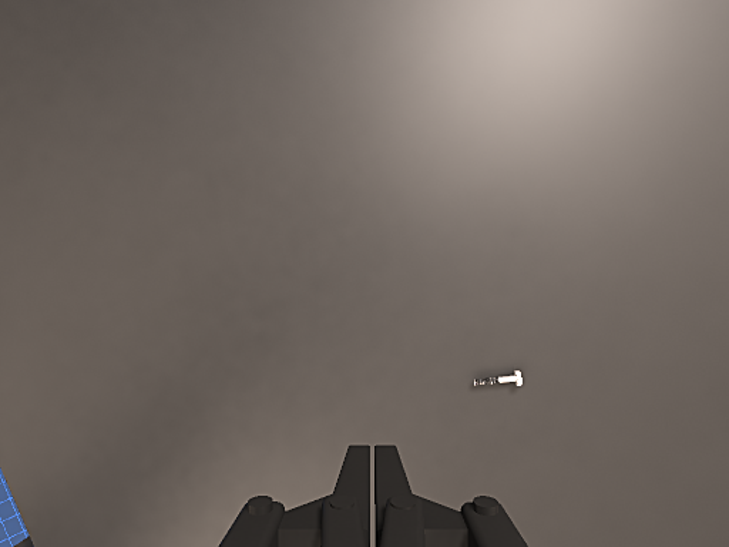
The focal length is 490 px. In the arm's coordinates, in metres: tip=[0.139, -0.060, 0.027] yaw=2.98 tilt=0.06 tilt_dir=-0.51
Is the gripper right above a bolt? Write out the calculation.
Bolt: pixel (501, 379)
Spot straight below the gripper: (384, 382)
Gap right in the image ≈ 0.055 m
Gap up in the image ≈ 0.003 m
Image right, in the arm's axes = (cos(yaw), sin(yaw)) = (cos(2.98), sin(2.98)) = (-0.987, 0.161)
Image up, in the arm's axes = (-sin(yaw), cos(yaw)) = (-0.161, -0.987)
Move = gap right × image right + gap up × image up = 0.055 × (-0.987, 0.161) + 0.003 × (-0.161, -0.987) = (-0.055, 0.006) m
Target = tip + move = (0.139, -0.060) + (-0.055, 0.006) = (0.084, -0.054) m
Distance to move = √((-0.055)² + 0.006²) = 0.055 m
Lined up (within 0.02 m)? 0.055 ≥ 0.02, so no
